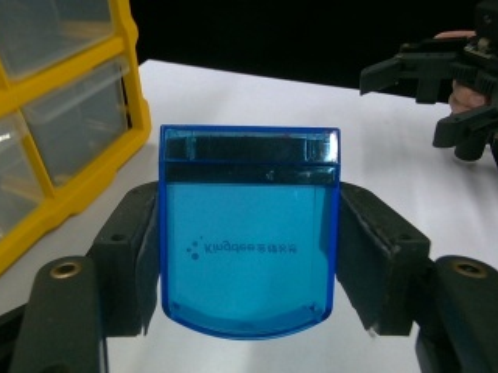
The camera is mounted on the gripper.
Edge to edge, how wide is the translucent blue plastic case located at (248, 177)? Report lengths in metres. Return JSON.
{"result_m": 0.045}
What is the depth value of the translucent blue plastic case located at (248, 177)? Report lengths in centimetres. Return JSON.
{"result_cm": 8.4}
